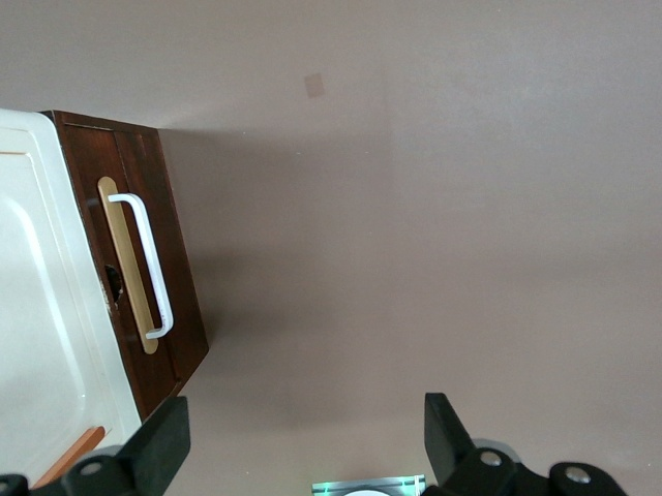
Query: Compare the depth of the pale wood strip located at (x=126, y=264) and the small orange-brown handle located at (x=69, y=455); which is closer to the camera?
a) the small orange-brown handle
b) the pale wood strip
Result: a
Query: distance point (x=609, y=365) and the small orange-brown handle located at (x=69, y=455)
a) 132.6 centimetres
b) 39.5 centimetres
c) 243.1 centimetres
d) 72.4 centimetres
Result: d
Query: Going by depth from the camera, is point (x=609, y=365) the nearer one relative to point (x=157, y=31)?
a) No
b) Yes
Result: a
Query: Between point (x=222, y=428) and point (x=16, y=230), what's closest to the camera?
a) point (x=222, y=428)
b) point (x=16, y=230)
Result: b
Query: camera to point (x=422, y=87) longer than camera to point (x=233, y=433)?
a) Yes
b) No
Result: b
